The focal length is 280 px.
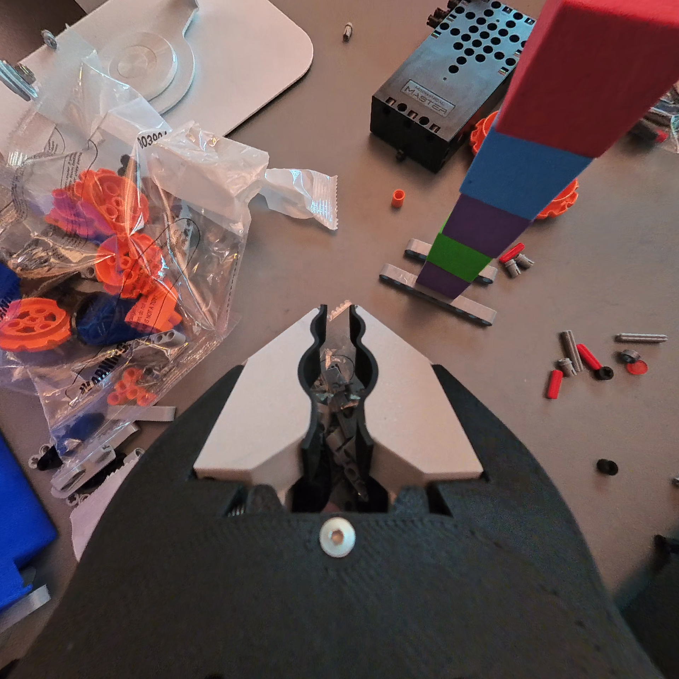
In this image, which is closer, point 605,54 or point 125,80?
point 605,54

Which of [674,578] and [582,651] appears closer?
[582,651]

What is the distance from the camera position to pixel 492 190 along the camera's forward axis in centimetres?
8.8

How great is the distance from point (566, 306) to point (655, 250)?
0.07 metres

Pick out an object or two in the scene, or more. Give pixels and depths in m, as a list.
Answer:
- counter [312,257]: 0.183 m

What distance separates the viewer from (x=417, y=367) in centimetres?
9.3

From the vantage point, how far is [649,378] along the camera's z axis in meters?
0.16

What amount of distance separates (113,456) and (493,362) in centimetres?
22.0

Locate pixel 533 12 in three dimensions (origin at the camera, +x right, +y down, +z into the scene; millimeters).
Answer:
(141, -237, 206)

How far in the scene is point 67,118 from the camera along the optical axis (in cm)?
16.8

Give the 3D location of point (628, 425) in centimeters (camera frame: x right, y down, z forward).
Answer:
(15.5, 4.6, 15.3)

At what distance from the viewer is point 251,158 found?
153mm

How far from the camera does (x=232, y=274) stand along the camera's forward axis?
15.5 centimetres

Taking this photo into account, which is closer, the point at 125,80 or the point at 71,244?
the point at 71,244

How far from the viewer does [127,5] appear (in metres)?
0.23

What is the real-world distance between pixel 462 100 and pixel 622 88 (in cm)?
15.0

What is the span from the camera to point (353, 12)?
0.713 ft

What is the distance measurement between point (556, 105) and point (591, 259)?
154 mm
